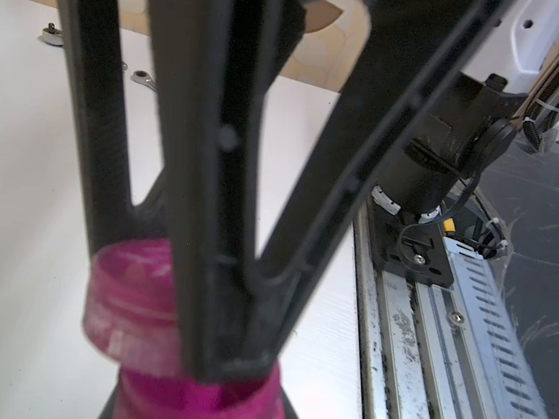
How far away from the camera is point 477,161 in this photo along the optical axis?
349 millimetres

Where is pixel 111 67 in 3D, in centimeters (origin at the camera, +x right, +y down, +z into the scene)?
(-3.4, -2.7, 6.7)

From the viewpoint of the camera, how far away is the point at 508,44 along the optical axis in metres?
0.31

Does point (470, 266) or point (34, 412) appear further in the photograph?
point (470, 266)

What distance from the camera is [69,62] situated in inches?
2.50

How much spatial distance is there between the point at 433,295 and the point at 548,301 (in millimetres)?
118

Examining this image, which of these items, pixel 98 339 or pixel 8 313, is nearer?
pixel 98 339

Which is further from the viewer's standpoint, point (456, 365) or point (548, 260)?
point (548, 260)

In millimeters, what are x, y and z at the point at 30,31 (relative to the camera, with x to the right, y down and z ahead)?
(-381, -258, 468)

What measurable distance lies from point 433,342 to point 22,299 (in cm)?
31.3

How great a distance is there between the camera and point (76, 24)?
0.06 meters

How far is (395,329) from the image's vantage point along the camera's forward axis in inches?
12.66

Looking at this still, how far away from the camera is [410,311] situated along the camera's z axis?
1.114 ft

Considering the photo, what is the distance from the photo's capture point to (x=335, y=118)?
65 mm

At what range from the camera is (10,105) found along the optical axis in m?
0.35

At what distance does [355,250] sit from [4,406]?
0.30 meters

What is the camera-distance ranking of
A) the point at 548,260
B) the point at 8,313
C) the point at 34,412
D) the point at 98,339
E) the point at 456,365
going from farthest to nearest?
the point at 548,260, the point at 456,365, the point at 8,313, the point at 34,412, the point at 98,339

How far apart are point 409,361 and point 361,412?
59 mm

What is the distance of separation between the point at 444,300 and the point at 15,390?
337mm

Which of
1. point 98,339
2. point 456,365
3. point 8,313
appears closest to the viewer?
point 98,339

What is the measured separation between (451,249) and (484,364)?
0.362ft

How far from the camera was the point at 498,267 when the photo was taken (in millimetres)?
413

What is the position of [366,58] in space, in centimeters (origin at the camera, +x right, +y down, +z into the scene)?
(1.5, -2.6, 6.9)
